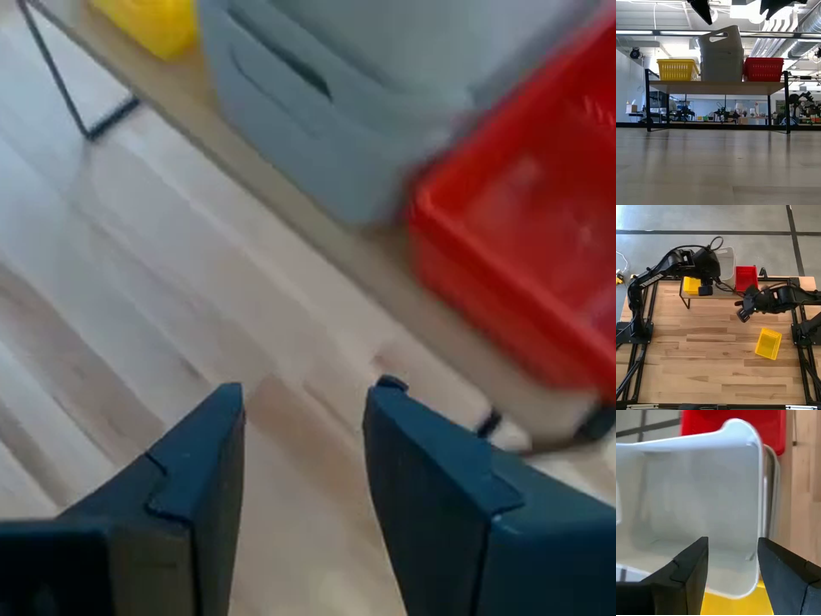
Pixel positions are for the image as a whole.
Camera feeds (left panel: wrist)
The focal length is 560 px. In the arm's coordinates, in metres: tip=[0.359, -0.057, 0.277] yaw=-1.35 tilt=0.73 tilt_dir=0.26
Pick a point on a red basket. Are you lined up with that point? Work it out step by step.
Red basket: pixel (587, 239)
Going straight down, the gripper lands at: (283, 489)
Gap right in the picture ≈ 0.153 m
Gap up in the picture ≈ 0.110 m
Picture right, in the arm's axes = (cos(yaw), sin(yaw)) = (cos(-1.35), sin(-1.35)) = (0.219, -0.976)
Picture up, in the arm's axes = (-sin(yaw), cos(yaw)) = (0.976, 0.219)
Move = gap right · picture right + gap up · picture up = 0.153 · (0.219, -0.976) + 0.110 · (0.976, 0.219) = (0.141, -0.125) m
Target = tip + move = (0.359, -0.057) + (0.141, -0.125) = (0.500, -0.182) m
Length of the move = √(0.141² + (-0.125)²) = 0.188 m
Lined up (within 0.02 m)? 0.188 ≥ 0.02, so no
